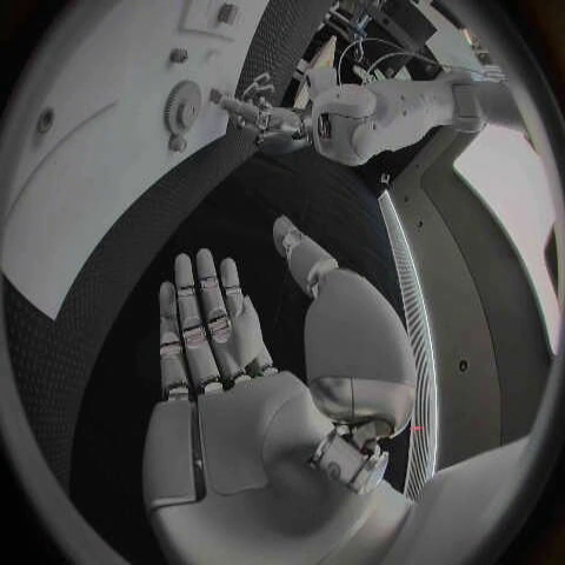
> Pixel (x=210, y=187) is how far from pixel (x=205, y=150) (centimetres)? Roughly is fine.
12 cm.
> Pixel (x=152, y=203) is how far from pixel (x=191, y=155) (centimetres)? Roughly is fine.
10 cm.
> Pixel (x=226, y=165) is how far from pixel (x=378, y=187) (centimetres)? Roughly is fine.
287 cm.
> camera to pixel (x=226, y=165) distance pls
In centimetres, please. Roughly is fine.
40 cm.
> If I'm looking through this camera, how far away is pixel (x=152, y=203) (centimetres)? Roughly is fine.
19 cm.
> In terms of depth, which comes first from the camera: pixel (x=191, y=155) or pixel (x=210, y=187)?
Pixel (x=191, y=155).
